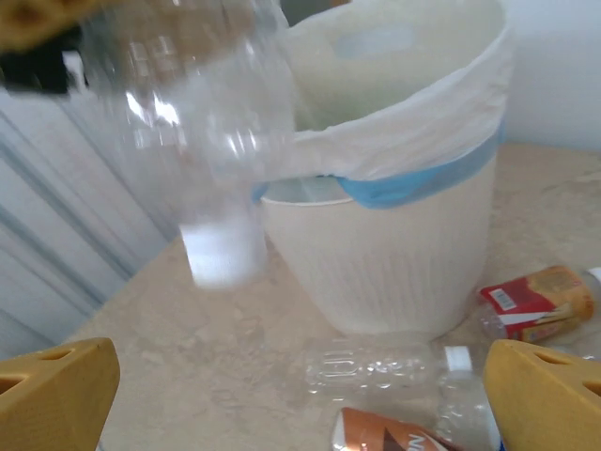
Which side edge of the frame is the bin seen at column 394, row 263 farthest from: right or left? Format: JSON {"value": "left"}
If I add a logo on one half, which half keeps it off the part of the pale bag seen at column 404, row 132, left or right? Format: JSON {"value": "left"}
